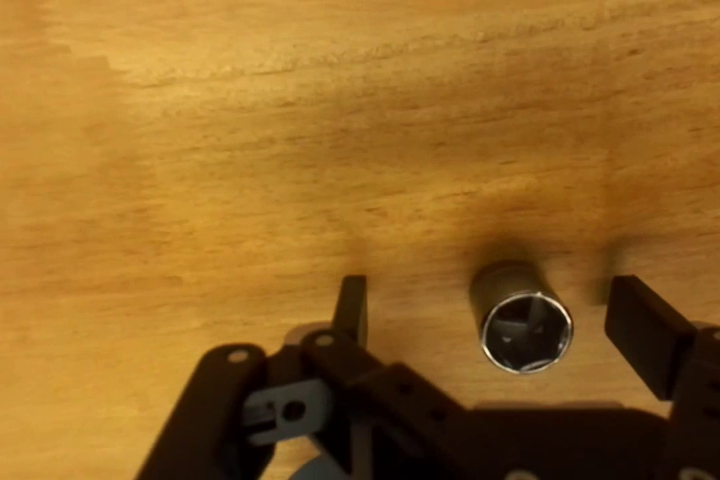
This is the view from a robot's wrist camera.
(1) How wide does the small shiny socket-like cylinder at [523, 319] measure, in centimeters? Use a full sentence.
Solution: From the image, the width of the small shiny socket-like cylinder at [523, 319] is estimated at 2.5cm.
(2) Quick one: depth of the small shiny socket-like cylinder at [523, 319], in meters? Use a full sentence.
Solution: In this image, the depth of the small shiny socket-like cylinder at [523, 319] is roughly 0.143m.
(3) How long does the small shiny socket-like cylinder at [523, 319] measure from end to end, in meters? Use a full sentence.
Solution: Lengthwise, the small shiny socket-like cylinder at [523, 319] comes in at around 0.038m.
